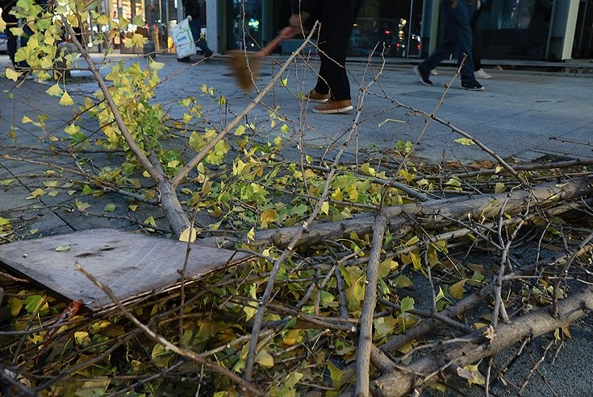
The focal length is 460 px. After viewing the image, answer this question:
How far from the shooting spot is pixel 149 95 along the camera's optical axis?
10.1ft

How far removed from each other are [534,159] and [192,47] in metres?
8.74

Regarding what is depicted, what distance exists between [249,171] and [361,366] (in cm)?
171

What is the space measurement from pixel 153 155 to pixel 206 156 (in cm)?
33

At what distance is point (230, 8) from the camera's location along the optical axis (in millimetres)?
12827

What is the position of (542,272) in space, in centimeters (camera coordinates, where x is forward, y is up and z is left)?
(149, -23, -79)

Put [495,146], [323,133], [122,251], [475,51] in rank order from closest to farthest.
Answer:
1. [122,251]
2. [495,146]
3. [323,133]
4. [475,51]

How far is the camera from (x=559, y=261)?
1537mm

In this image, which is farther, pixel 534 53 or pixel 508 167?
pixel 534 53

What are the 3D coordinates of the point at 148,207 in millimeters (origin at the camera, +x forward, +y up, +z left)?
(2459, -40, 786)

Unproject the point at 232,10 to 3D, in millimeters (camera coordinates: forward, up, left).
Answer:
(12825, 5457, 1845)

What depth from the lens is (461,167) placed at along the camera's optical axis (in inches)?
106

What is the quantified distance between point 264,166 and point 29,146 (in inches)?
79.3

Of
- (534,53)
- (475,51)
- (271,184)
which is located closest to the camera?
(271,184)

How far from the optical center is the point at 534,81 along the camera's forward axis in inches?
257

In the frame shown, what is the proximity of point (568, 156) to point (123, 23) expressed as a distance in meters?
2.89

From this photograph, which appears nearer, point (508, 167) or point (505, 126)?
point (508, 167)

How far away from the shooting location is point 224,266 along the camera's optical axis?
1.38 metres

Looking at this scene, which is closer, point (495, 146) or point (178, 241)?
point (178, 241)

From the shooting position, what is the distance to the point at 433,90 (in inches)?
232

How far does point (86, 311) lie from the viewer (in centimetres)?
128

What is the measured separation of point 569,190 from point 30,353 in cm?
211

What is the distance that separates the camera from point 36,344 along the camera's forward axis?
1321 millimetres
